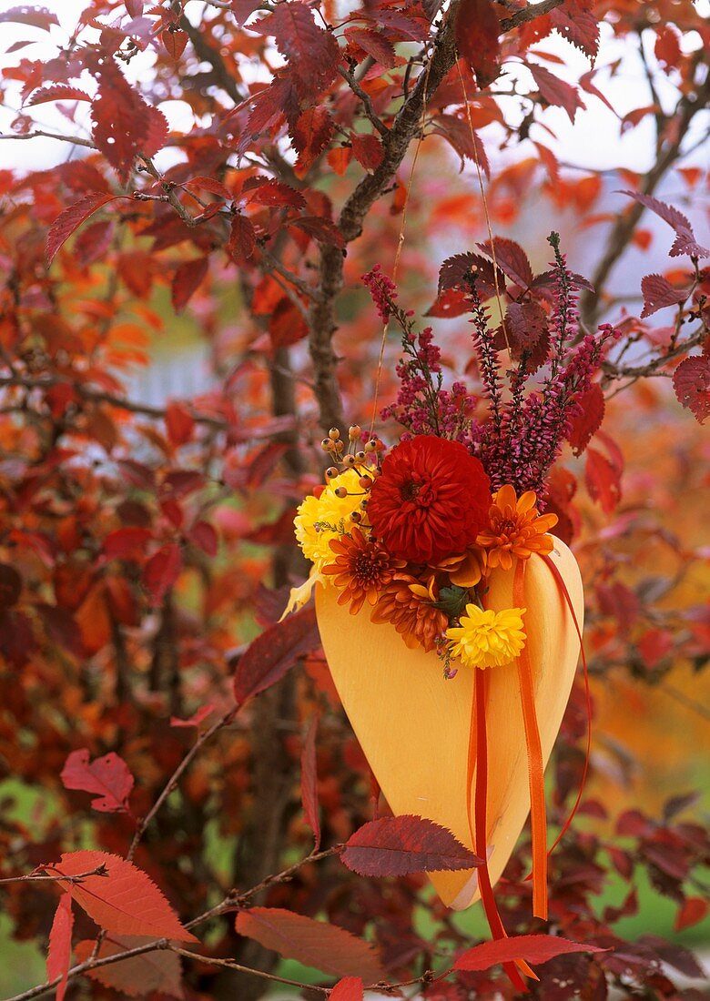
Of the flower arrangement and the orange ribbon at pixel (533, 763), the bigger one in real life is the flower arrangement.
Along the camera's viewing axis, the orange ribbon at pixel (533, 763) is 68.5 centimeters out.
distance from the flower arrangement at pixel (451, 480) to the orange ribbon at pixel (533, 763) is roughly 15.0 centimeters
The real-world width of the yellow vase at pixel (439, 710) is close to 12.6 centimeters.
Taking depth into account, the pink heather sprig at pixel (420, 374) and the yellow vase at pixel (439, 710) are 18.8 centimeters apart.
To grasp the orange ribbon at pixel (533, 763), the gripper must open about 0.8 centimeters.
